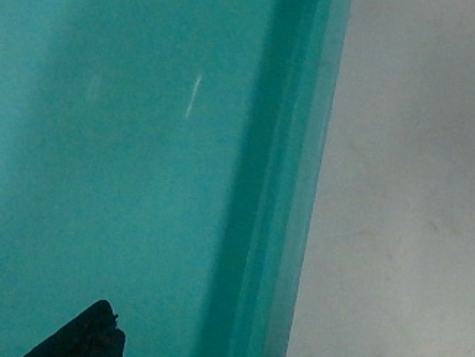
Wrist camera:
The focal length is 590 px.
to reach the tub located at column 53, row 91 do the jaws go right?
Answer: No.
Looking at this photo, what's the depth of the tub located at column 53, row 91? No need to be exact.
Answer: About 0.21 m.
